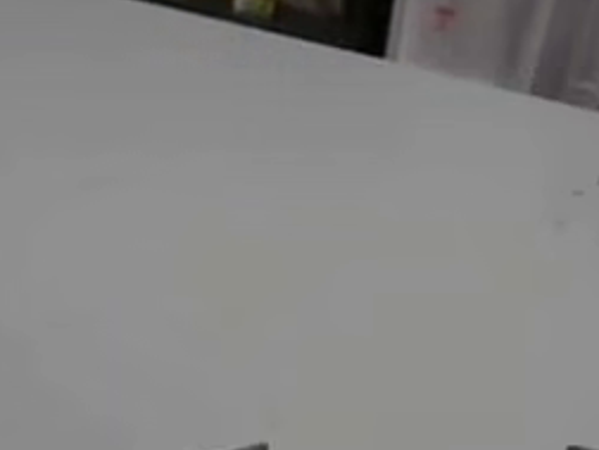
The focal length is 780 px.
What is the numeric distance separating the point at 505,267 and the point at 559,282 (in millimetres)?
30

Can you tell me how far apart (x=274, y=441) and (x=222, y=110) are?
0.941 ft

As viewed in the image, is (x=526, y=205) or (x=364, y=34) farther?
(x=364, y=34)

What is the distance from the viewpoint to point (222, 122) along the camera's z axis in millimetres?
509

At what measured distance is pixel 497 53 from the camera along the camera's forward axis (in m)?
1.533

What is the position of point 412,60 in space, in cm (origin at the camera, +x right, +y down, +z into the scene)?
(23.2, -32.9, 158.0)

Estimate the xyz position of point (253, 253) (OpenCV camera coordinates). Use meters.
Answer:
(-0.022, 0.015, 0.391)

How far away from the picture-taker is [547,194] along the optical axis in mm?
476

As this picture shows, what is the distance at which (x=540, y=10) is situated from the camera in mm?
1443

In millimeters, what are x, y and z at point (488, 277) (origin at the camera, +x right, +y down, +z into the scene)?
(98, 27, 393)

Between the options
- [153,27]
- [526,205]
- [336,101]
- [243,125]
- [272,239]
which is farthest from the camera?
[153,27]

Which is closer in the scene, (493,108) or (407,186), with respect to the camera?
(407,186)

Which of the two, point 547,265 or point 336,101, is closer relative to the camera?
point 547,265

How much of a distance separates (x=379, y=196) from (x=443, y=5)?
45.31 inches

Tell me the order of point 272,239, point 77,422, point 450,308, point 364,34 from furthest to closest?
point 364,34 > point 272,239 > point 450,308 > point 77,422

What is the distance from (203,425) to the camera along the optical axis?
293 mm

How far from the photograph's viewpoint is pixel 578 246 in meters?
0.430

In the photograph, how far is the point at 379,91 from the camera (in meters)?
0.581

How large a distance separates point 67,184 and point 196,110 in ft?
0.399

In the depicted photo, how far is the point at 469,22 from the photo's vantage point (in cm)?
151.7

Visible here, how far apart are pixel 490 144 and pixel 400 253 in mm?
163

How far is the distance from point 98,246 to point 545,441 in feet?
0.736

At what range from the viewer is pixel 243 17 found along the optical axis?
169.7cm
